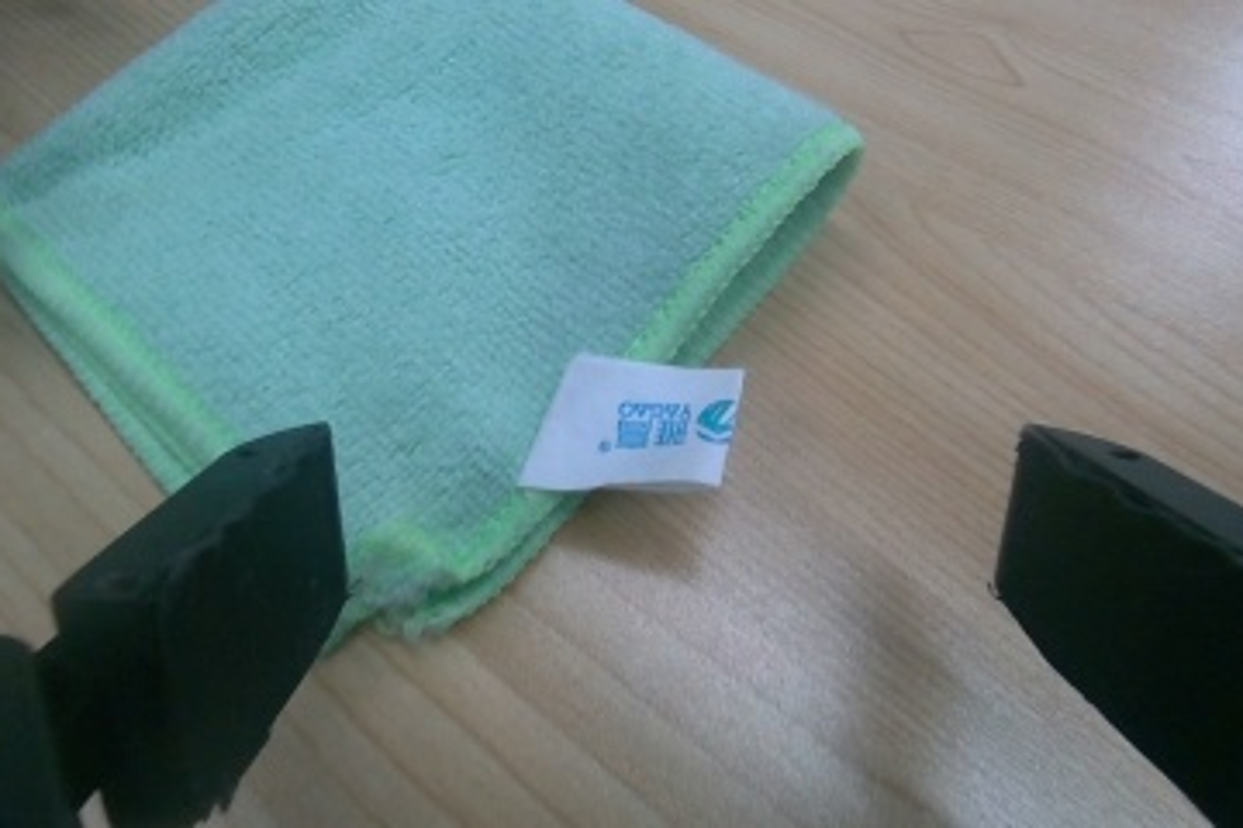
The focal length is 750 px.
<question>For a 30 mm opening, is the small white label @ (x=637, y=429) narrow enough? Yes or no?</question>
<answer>Yes</answer>
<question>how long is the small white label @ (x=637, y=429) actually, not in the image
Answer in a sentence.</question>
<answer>That's around 30 mm.</answer>
